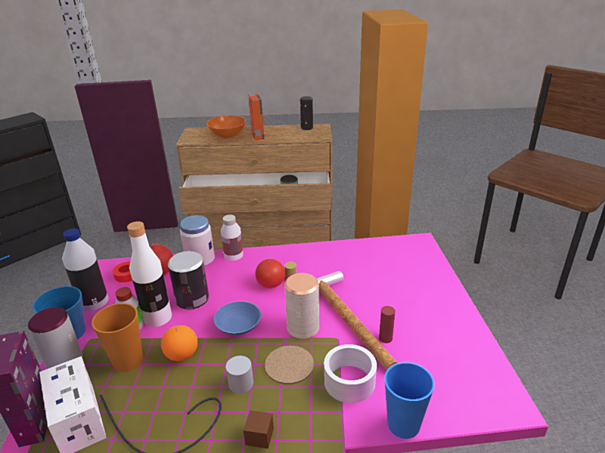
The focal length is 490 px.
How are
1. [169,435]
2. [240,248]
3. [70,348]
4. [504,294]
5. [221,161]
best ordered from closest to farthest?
[169,435] < [70,348] < [240,248] < [221,161] < [504,294]

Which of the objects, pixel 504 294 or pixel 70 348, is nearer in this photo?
pixel 70 348

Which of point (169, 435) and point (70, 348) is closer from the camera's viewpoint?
point (169, 435)

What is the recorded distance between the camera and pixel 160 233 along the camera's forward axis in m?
2.664

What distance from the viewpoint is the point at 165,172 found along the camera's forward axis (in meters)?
2.536

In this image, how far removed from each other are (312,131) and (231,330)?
1252mm

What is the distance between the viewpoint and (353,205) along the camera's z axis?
9.401 ft

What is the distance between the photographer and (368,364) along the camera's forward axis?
2.923 feet

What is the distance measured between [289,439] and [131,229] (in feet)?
1.541

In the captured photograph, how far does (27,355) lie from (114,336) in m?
0.135

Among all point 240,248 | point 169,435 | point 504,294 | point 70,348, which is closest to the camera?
point 169,435

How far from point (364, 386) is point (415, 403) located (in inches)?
4.88

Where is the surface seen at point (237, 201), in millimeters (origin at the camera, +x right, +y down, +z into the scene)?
(-264, -100, 2013)

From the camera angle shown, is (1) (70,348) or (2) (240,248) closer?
(1) (70,348)

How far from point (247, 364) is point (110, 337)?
0.245 metres

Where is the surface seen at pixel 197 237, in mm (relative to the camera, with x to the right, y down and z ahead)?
(-246, 26, 1157)

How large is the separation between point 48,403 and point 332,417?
0.456 m

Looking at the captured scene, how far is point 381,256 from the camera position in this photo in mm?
1225

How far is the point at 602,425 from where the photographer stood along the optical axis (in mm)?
1596

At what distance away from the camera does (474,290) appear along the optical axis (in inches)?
86.18

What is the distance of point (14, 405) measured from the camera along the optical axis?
2.470 feet

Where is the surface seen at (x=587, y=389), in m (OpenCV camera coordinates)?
(0.993, 0.570, 1.716)

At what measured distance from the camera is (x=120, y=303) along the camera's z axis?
3.035 ft
